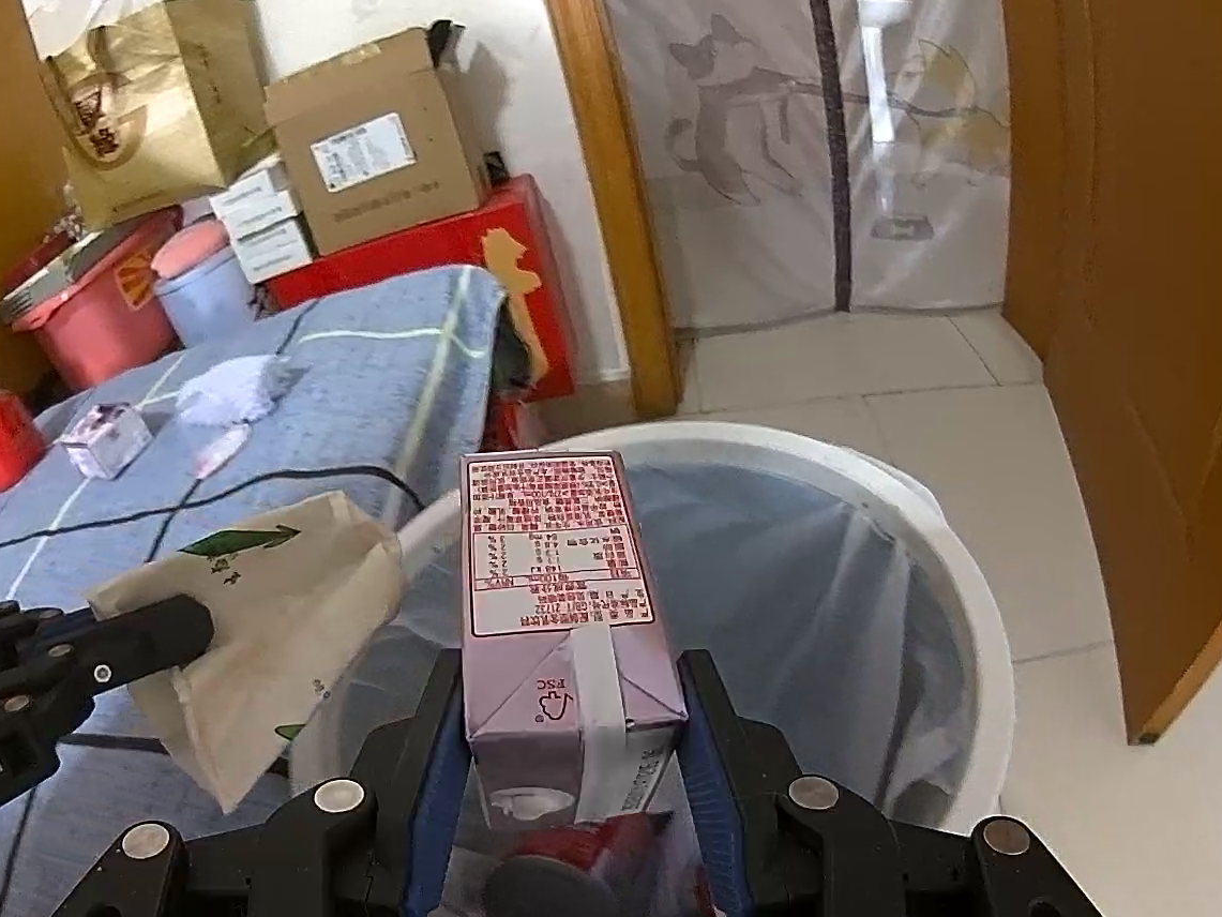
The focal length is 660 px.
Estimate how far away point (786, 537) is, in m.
0.27
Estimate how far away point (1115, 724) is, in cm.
55.2
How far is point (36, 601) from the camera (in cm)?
32.1
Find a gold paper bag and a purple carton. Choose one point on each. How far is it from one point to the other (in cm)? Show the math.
Gold paper bag: at (159, 92), depth ≈ 62.8 cm
Purple carton: at (575, 711), depth ≈ 10.3 cm
Difference across the image ≈ 80.6 cm
Depth difference = 62.8 − 10.3 = 52.5 cm
Total distance = √(difference across the image² + depth difference²) = √(80.6² + 52.5²) = 96.2 cm
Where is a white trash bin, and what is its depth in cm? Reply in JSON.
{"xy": [808, 561], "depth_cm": 26.8}
